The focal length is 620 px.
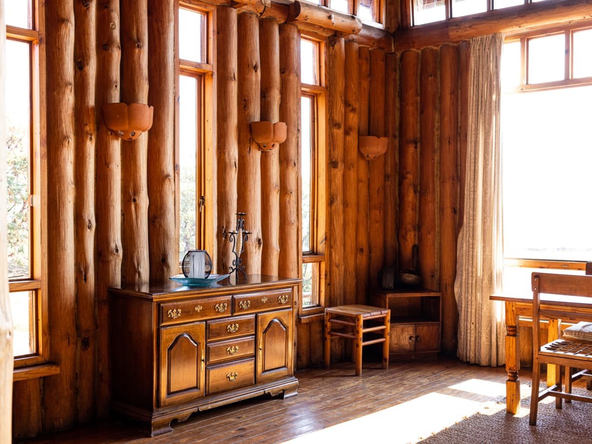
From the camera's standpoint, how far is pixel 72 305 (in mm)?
4395

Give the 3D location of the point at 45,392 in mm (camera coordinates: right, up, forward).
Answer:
(-1723, -1177, 4293)

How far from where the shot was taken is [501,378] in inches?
226

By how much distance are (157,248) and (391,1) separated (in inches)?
158

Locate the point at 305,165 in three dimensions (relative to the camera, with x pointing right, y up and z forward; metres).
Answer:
(0.09, 0.57, 6.29)

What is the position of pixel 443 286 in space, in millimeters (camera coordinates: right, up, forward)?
(1572, -690, 6637)

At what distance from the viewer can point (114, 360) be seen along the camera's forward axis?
4555mm

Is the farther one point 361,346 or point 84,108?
point 361,346

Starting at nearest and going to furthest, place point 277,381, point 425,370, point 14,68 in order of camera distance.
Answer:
point 14,68
point 277,381
point 425,370

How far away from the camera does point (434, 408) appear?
15.8 ft

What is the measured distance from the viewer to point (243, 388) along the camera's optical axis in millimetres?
4762

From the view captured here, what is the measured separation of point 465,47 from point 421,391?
355 centimetres

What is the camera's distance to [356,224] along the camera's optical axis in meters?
6.60

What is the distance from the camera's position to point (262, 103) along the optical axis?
18.7ft

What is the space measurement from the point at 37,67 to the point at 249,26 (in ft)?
6.49

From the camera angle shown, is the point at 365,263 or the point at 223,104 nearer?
the point at 223,104

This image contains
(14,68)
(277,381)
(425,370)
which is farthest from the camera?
(425,370)

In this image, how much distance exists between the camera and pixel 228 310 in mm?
4633

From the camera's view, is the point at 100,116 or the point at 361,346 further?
the point at 361,346

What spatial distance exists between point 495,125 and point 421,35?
1.33 m

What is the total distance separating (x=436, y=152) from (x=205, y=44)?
2.78 m

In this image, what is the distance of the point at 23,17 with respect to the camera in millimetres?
4273

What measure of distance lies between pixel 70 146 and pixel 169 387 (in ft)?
5.95
